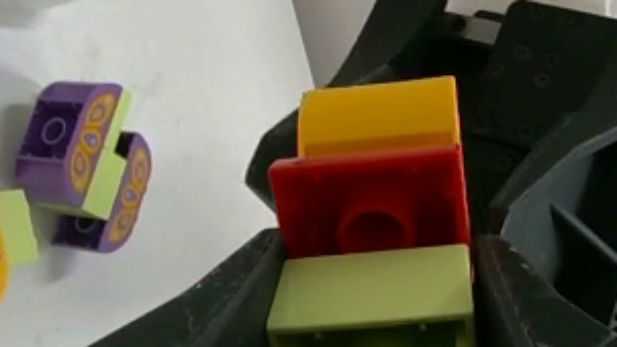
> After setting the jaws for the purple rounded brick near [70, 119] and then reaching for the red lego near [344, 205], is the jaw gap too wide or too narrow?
too wide
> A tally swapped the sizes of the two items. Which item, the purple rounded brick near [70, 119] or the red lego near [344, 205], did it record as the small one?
the purple rounded brick
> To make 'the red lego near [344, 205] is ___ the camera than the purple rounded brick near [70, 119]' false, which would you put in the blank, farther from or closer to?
farther from
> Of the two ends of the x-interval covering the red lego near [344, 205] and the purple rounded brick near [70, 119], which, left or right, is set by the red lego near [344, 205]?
right
